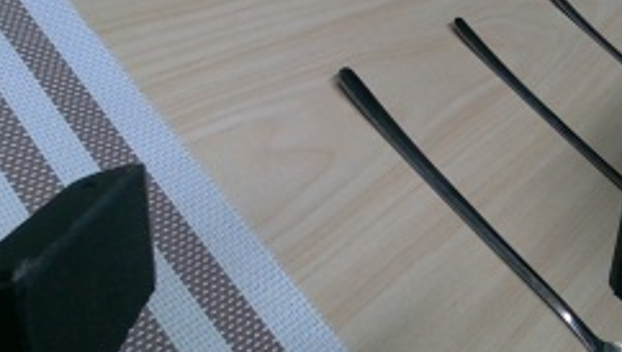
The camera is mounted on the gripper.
> The surface at (x=224, y=227) and the surface at (x=214, y=32): which one is nearer to the camera?
surface at (x=224, y=227)
> Which is closer: the surface at (x=553, y=296), the surface at (x=106, y=224)?
surface at (x=106, y=224)
> Distance from the surface at (x=106, y=224) to the surface at (x=343, y=152), in centimeters?
12.9
> Could you estimate how far the surface at (x=343, y=152) is from the camera, in centimeters?
20.1
> Please determine how far apart the surface at (x=86, y=11) and the surface at (x=224, y=227) are. Give it in centimeters.
9.9
